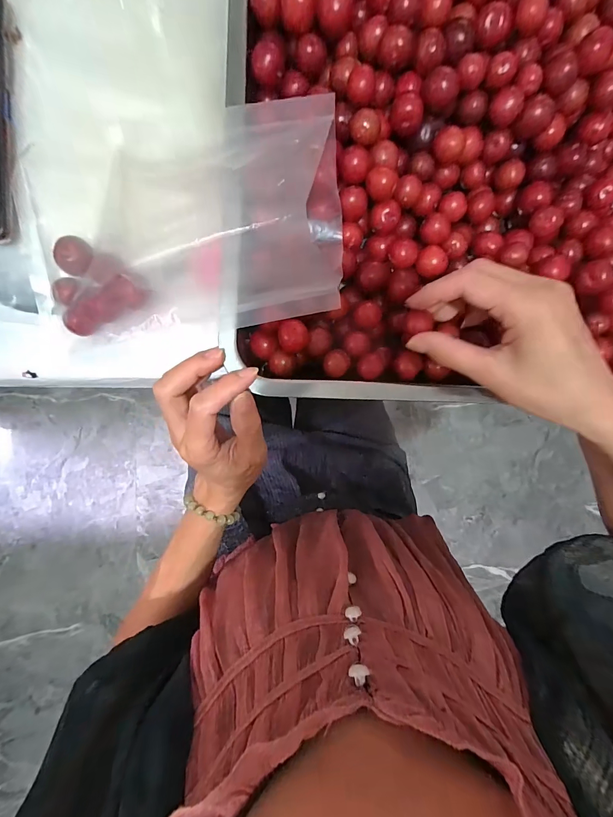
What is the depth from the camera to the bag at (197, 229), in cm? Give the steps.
Edge pixels: (54, 245), (343, 243)
True size parallel to the image plane ≈ 20.7 cm
Apparent size = √((343 - 54)² + (245 - 243)²) = 289 px
Focal length ≈ 350 px
Distance = focal length × true size / apparent size = 350 × 20.7 / 289 = 25.1 cm
